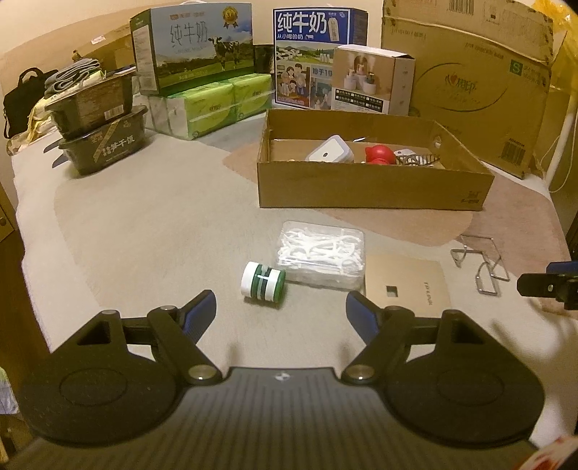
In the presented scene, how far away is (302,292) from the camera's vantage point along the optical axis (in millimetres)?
237

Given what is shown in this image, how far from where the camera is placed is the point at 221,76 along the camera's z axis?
0.539 metres

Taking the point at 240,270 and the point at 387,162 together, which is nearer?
the point at 240,270

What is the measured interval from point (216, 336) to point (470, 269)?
274 millimetres

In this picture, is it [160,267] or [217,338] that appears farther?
[160,267]

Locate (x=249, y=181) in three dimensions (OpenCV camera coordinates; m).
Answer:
(-0.045, -0.067, 0.375)

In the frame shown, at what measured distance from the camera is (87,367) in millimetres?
51

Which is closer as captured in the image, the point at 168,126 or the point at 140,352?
the point at 140,352

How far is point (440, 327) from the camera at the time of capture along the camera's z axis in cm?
7.5

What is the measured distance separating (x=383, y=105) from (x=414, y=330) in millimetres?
461

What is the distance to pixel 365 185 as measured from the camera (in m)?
0.303

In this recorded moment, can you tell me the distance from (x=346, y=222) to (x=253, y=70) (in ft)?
1.681

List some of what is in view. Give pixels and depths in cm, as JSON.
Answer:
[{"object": "green roll", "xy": [263, 281], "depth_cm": 21.3}, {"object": "tray", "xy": [372, 190], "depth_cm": 30.7}]

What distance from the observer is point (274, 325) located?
211mm

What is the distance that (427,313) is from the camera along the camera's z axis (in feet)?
0.664

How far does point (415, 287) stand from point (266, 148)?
0.841 ft

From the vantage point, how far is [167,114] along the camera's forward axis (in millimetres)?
493

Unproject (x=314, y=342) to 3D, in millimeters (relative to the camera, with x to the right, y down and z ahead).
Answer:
(26, 90, 199)
